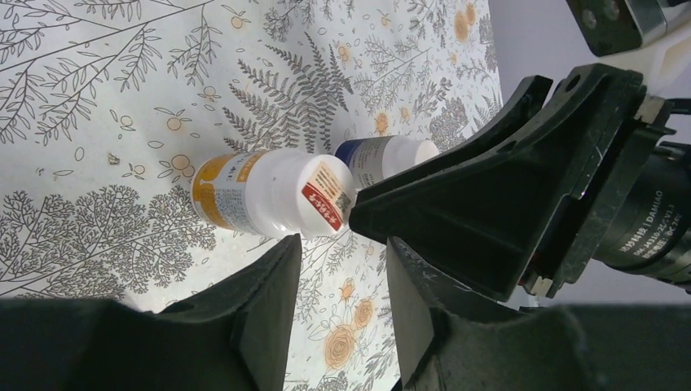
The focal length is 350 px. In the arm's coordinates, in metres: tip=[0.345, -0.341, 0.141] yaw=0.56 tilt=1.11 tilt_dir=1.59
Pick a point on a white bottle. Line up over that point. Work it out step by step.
White bottle: at (277, 193)
Spot straight below the gripper: (250, 231)
Offset right in the image ≈ -0.011 m (measured parallel to the ground, though from here the point appears right of the landing spot)
Offset up in the image ≈ 0.021 m
Image right, in the arm's axes = (cos(yaw), sin(yaw)) = (cos(0.56), sin(0.56)) = (0.847, 0.531)
Image up, in the arm's axes = (-sin(yaw), cos(yaw)) = (-0.531, 0.847)
Move = offset right × image right + offset up × image up = -0.011 × (0.847, 0.531) + 0.021 × (-0.531, 0.847) = (-0.020, 0.012) m
New position = tip + move = (0.345, -0.341) + (-0.020, 0.012) = (0.325, -0.329) m
Distance to move = √((-0.020)² + 0.012²) = 0.023 m
Lined up before moving (within 0.02 m)? 0.023 ≥ 0.02, so no
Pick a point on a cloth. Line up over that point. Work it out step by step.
Cloth: at (150, 85)
Spot straight below the gripper: (250, 231)
Offset right in the image ≈ -0.037 m
Offset up in the image ≈ 0.087 m
Image right, in the arm's axes = (cos(yaw), sin(yaw)) = (cos(0.56), sin(0.56)) = (0.847, 0.531)
Image up, in the arm's axes = (-sin(yaw), cos(yaw)) = (-0.531, 0.847)
Move = offset right × image right + offset up × image up = -0.037 × (0.847, 0.531) + 0.087 × (-0.531, 0.847) = (-0.078, 0.054) m
New position = tip + move = (0.345, -0.341) + (-0.078, 0.054) = (0.267, -0.287) m
Distance to move = √((-0.078)² + 0.054²) = 0.095 m
Lined up before moving (within 0.02 m)? 0.095 ≥ 0.02, so no
